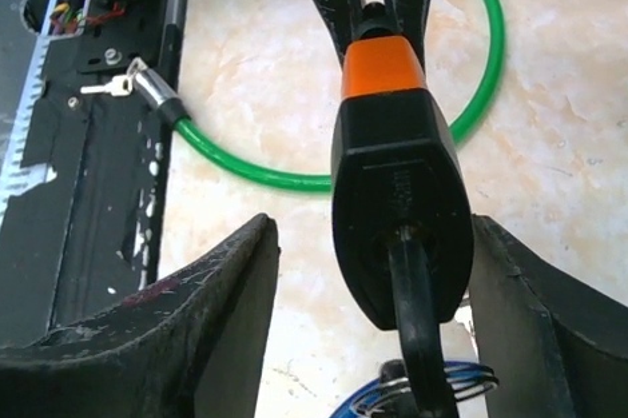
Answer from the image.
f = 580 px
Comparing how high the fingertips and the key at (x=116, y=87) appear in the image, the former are lower.
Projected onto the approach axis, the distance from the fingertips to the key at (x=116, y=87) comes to 26.6 cm.
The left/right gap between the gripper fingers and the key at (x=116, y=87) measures 22.2 cm to the left.
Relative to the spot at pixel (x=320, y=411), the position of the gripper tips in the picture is higher.
